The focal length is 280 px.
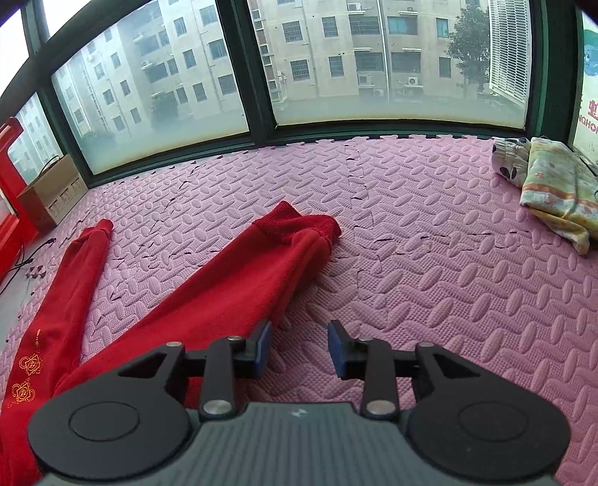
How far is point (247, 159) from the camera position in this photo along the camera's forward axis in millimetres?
472

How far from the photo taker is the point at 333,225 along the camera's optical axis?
27.3 centimetres

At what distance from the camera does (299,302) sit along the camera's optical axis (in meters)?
0.236

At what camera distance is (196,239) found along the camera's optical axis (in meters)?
0.329

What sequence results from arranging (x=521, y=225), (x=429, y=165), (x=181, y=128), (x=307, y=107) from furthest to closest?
1. (x=181, y=128)
2. (x=307, y=107)
3. (x=429, y=165)
4. (x=521, y=225)

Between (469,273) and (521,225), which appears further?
(521,225)

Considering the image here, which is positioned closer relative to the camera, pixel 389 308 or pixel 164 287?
pixel 389 308

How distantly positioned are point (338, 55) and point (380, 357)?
1.731ft

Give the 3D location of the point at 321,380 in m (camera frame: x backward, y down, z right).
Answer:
(-0.183, 0.086, 0.017)

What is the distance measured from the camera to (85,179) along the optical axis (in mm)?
640

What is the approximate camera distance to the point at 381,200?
31.8 centimetres

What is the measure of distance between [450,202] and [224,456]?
1.108 feet

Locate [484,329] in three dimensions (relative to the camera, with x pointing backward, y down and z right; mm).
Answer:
(-178, 56, 147)

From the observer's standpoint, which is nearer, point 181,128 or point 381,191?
point 381,191

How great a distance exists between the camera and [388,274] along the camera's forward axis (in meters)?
0.239

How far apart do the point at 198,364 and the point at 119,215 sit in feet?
1.545

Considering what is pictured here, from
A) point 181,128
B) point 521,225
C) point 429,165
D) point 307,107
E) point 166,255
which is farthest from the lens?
point 181,128

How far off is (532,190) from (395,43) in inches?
13.99

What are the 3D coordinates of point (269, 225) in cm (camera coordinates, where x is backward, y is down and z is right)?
(-27.6, -3.3, -2.9)

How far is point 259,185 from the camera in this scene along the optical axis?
0.393m

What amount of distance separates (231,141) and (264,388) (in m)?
0.510

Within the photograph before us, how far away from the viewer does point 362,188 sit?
0.345 m

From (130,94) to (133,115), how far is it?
0.195ft
